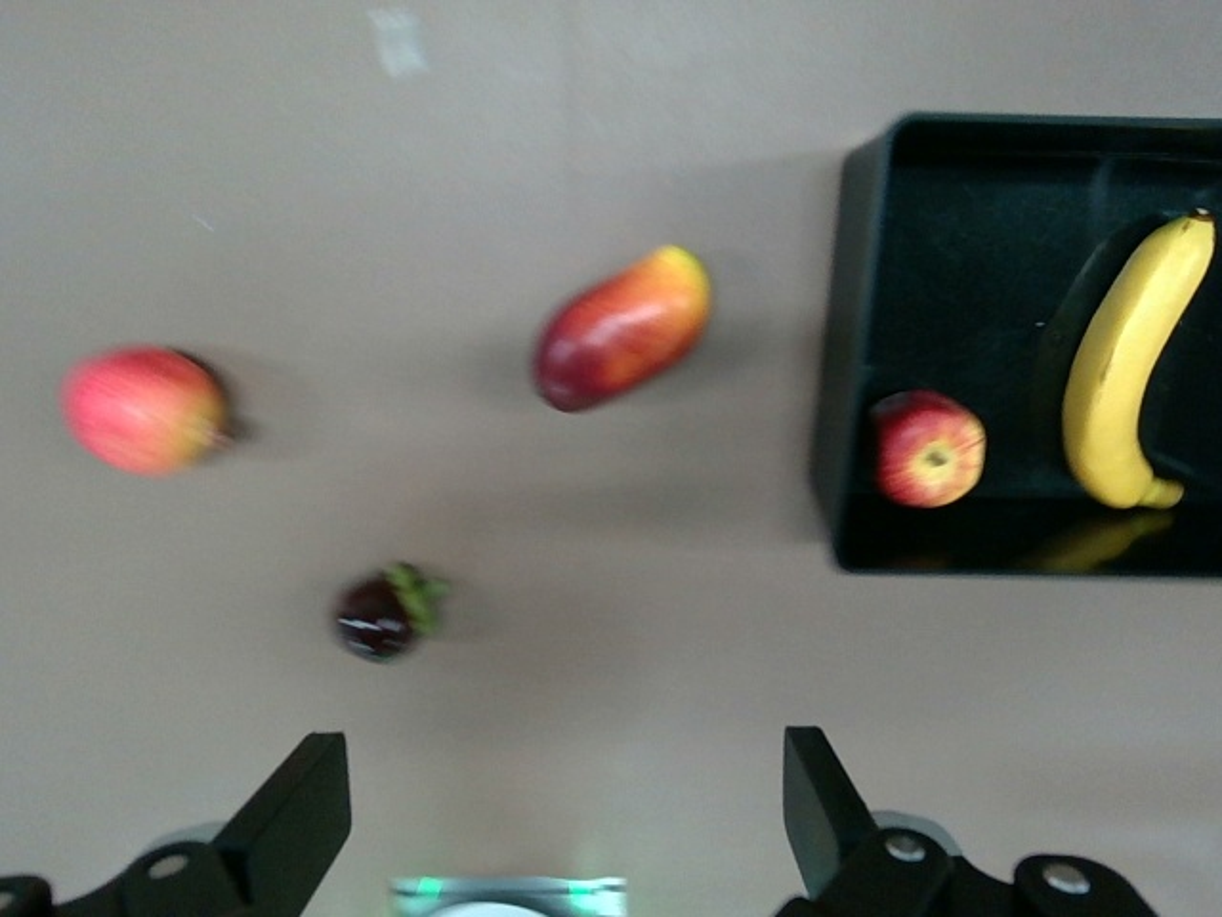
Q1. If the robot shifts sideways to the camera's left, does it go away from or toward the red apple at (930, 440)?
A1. away from

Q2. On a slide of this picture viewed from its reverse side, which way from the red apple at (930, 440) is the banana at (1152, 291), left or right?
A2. left

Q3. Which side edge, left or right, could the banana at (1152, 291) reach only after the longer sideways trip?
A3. left

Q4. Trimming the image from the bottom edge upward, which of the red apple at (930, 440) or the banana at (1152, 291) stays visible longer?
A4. the banana

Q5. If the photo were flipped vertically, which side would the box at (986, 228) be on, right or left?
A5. right

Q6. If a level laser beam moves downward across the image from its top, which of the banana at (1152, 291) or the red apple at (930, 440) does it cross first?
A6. the banana

